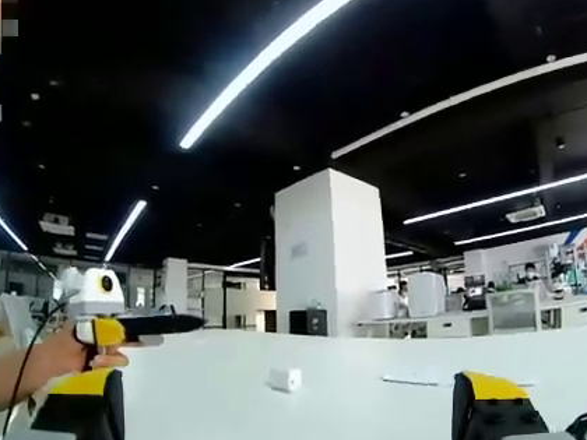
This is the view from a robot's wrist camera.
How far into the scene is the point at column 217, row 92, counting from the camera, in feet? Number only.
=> 7.7
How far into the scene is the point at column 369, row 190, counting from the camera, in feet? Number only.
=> 13.3
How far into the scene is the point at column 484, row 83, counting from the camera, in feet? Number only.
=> 7.2
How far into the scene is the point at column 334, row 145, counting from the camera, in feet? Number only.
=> 11.1
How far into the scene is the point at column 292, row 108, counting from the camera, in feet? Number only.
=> 9.2
